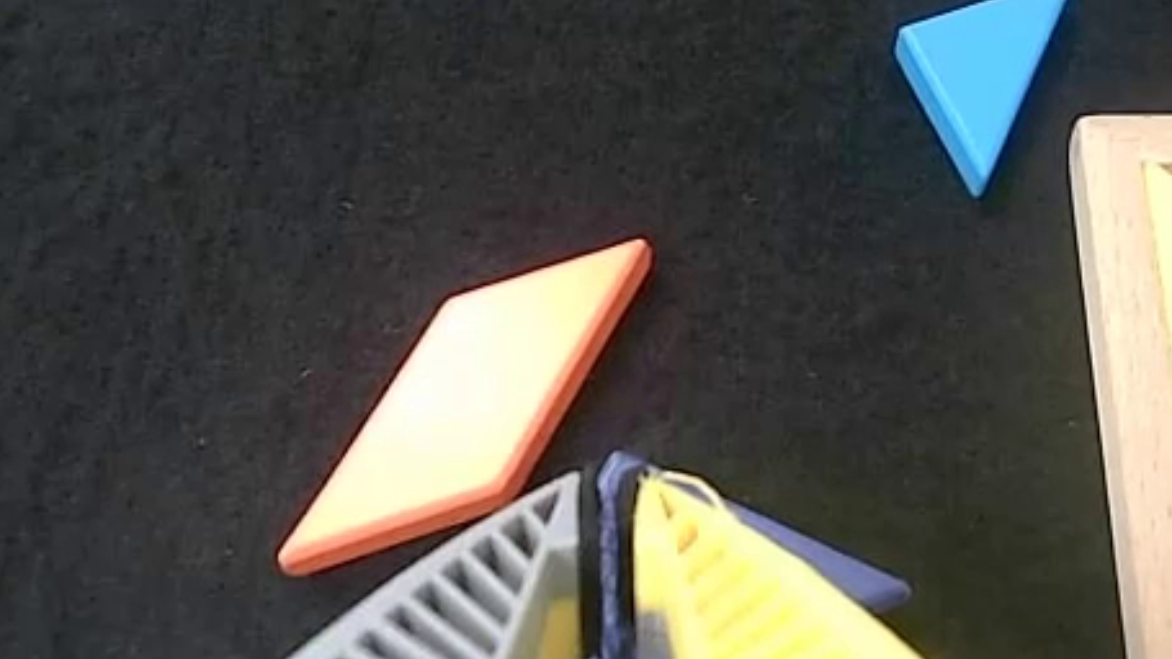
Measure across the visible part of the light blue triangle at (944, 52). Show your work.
Real size ≈ 2.5 cm
Edges: (897, 32), (1030, 89)
Apparent size = √((1030 - 897)² + (89 - 32)²) = 145 px
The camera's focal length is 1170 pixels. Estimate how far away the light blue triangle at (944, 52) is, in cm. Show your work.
Distance from the camera = focal length · real size / apparent size = 1170 · 2.5 / 145 = 20.2 cm
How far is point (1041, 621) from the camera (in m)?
0.168
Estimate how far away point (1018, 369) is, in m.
0.185
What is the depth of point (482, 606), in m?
0.113
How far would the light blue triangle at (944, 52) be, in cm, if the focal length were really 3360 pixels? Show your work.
Distance from the camera = focal length · real size / apparent size = 3360 · 2.5 / 145 = 57.9 cm
